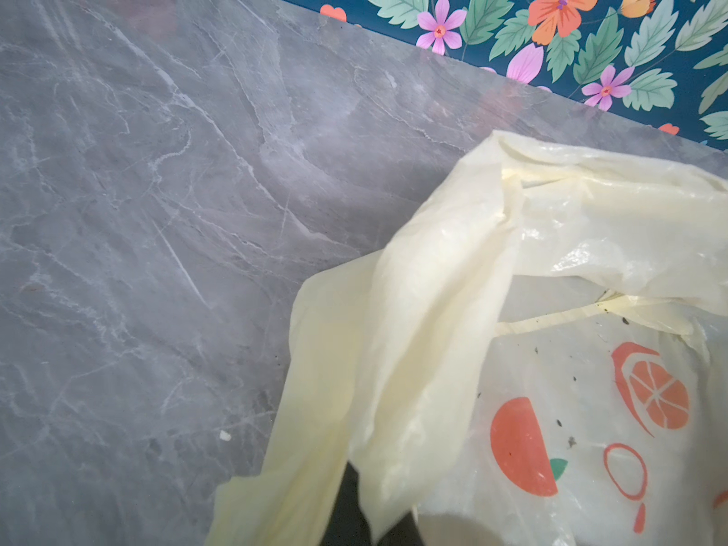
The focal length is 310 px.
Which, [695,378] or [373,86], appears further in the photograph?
[373,86]

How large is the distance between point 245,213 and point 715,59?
1.898ft

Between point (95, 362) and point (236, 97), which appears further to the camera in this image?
point (236, 97)

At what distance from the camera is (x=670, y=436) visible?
19.9cm

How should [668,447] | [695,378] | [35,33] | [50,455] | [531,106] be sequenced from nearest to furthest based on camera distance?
[50,455], [668,447], [695,378], [35,33], [531,106]

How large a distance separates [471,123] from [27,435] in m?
0.386

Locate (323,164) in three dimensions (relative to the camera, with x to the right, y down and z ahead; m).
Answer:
(-0.033, -0.083, 0.251)

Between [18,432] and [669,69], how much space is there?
672 mm

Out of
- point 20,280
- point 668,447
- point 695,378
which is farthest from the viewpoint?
point 695,378

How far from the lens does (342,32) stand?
34.2 centimetres

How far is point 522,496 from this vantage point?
0.167m

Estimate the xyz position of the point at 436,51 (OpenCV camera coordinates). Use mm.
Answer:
(95, -271, 395)

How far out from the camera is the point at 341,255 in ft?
0.712

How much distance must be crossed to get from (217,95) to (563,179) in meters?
0.265

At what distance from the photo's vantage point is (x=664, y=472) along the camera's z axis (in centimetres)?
18.8

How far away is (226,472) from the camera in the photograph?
0.497 feet

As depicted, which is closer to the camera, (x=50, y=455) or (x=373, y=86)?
(x=50, y=455)

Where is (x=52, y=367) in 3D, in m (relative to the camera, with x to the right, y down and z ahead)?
(-0.153, 0.044, 0.157)

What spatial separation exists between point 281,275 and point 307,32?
0.272 meters

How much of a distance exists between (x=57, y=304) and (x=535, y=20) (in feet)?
1.664

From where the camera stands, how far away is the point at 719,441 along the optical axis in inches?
7.77

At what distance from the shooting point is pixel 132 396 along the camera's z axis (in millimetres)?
158

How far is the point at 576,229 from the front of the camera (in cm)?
17.9
